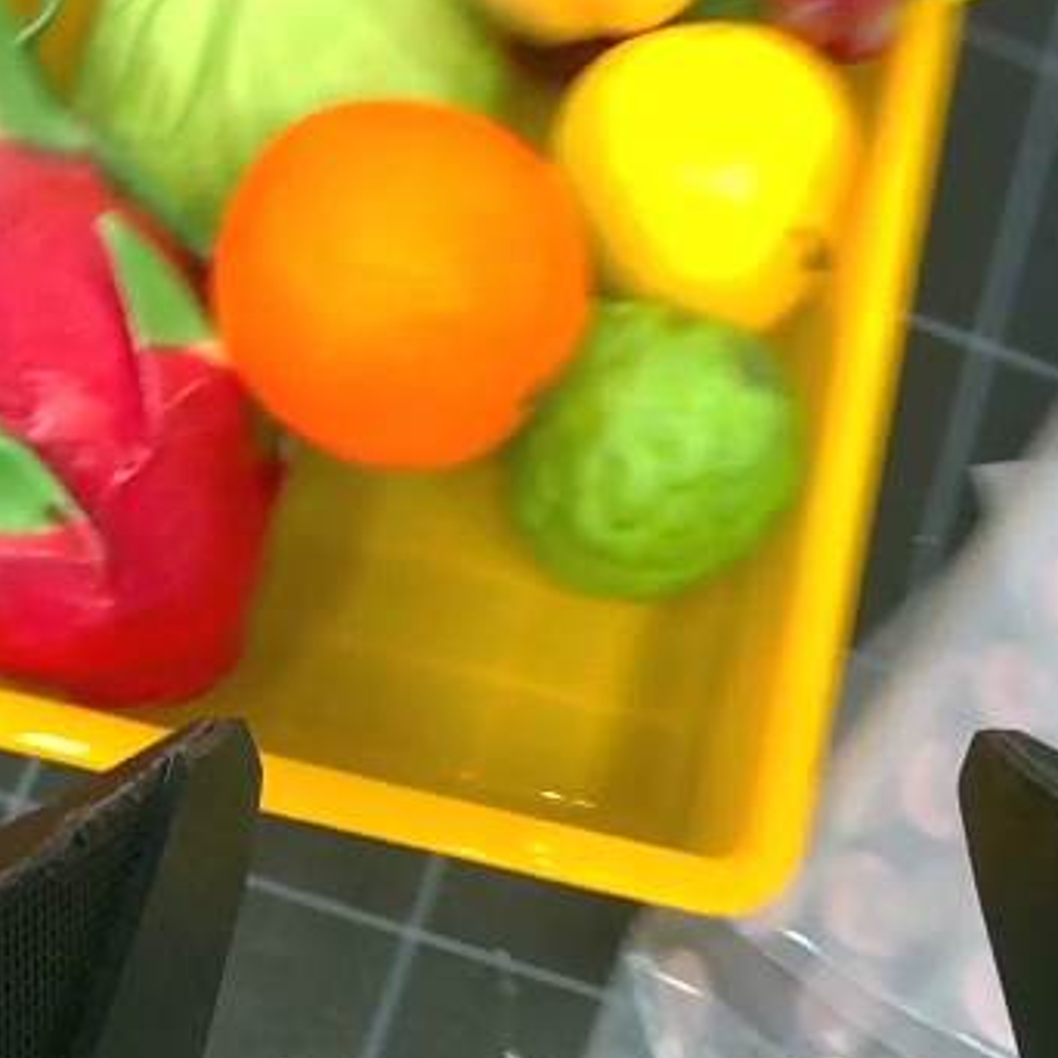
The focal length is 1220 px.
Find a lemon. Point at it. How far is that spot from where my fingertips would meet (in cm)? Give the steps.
Where the fingertips would meet: pixel (609, 765), depth ~ 14.9 cm
Lemon: pixel (703, 162), depth ~ 29.0 cm
Ahead = object depth - fingertip depth = 29.0 - 14.9 = 14.1 cm
Right of the fingertips ~ 1.9 cm
Down from the fingertips ~ -12.7 cm
Total distance = sqrt(ahead**2 + right**2 + down**2) = sqrt(14.1**2 + 1.9**2 + (-12.7)**2) = 19.1 cm
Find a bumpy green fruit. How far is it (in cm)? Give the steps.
Position in the image: (651, 443)
Opposite edges: (581, 590), (738, 334)
Size in the image = sqrt((738 - 581)**2 + (590 - 334)**2) = 300 px
True size ~ 7.1 cm
Distance from the camera = focal length * true size / size in the image = 1220 * 7.1 / 300 = 28.9 cm
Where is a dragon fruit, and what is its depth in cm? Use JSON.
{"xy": [20, 459], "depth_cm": 22.3}
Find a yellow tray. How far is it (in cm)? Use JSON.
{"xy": [852, 487], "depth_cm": 28.8}
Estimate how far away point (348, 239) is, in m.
0.227
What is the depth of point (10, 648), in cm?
24.9
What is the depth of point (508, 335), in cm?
23.9
